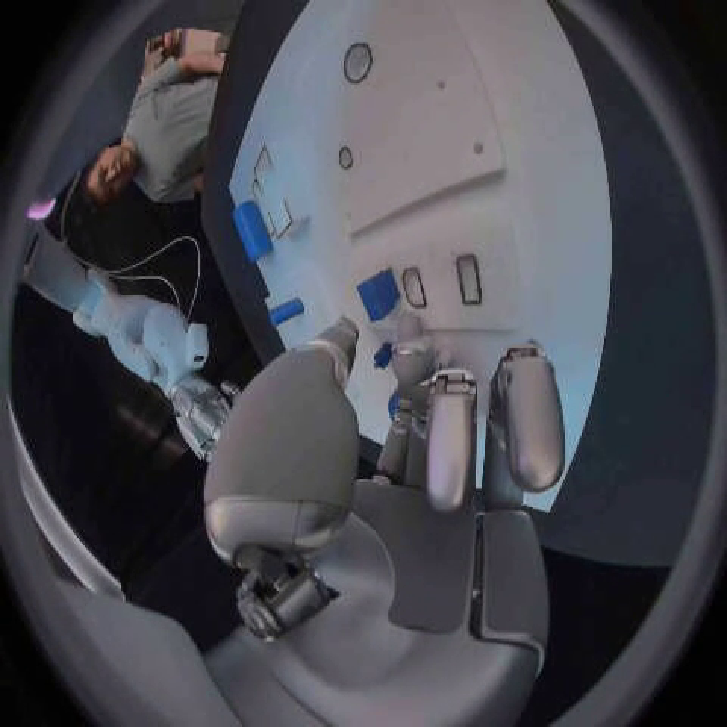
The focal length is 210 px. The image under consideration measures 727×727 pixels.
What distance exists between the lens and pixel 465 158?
0.07 m

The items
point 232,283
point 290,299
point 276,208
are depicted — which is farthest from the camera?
point 232,283

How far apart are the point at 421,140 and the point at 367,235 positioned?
0.225 ft

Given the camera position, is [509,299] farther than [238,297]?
No

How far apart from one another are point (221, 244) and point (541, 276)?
0.54 meters

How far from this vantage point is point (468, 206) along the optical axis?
0.297 ft

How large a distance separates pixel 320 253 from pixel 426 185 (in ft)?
0.39

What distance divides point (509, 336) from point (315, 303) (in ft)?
0.62

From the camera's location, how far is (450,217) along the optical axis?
0.323 ft

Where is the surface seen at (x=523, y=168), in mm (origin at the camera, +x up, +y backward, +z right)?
(74, -64, 74)

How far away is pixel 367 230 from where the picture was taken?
0.456 ft

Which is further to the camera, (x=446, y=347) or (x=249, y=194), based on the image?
(x=249, y=194)

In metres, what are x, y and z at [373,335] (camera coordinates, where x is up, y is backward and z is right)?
(0.020, -0.192, 0.005)

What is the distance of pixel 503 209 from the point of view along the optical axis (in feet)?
0.26

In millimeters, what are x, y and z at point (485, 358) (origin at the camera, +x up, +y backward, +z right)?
(2, -128, 81)

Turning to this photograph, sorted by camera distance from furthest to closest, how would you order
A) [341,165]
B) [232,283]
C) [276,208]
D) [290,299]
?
[232,283]
[290,299]
[276,208]
[341,165]

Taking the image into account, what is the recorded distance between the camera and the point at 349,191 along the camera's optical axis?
0.12 meters

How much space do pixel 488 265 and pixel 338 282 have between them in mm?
129

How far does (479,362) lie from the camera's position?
133 millimetres

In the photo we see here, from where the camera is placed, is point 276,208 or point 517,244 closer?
point 517,244

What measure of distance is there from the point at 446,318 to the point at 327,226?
11.5 cm

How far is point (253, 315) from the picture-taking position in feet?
1.38

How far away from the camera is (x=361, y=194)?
0.394 ft
